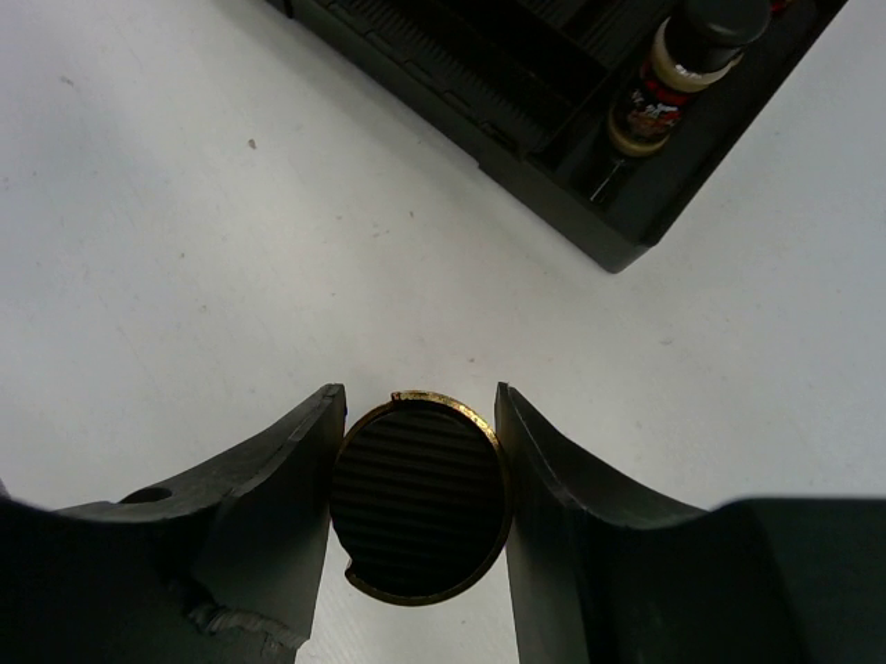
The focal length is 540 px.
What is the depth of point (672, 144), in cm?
34.3
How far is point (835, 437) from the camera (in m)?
0.319
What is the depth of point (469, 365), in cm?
31.2
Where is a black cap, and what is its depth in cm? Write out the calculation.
Location: (709, 31)
Endpoints: (665, 36), (759, 36)
Apparent size = 759 - 665 = 94 px
True size ~ 4.1 cm
Distance = focal length * true size / apparent size = 540 * 4.1 / 94 = 23.6 cm
